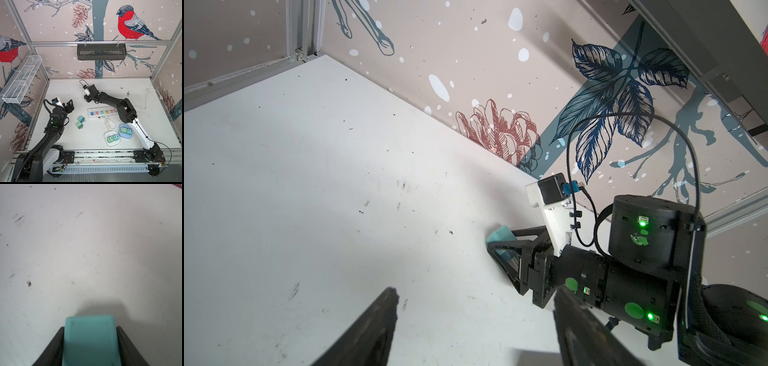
### Which one is closer to the lens, the teal plug at (x=499, y=234) or the surface at (x=268, y=188), in this image?
the surface at (x=268, y=188)

### How far into the scene is the surface at (x=619, y=157), counting from the camera, in millimeters?
577 mm

### dist the teal plug at (x=499, y=234) to the surface at (x=463, y=81), in millimeters?
334 mm

### Compare the depth of the surface at (x=460, y=212) and the surface at (x=463, y=81). Which is farther?
the surface at (x=463, y=81)

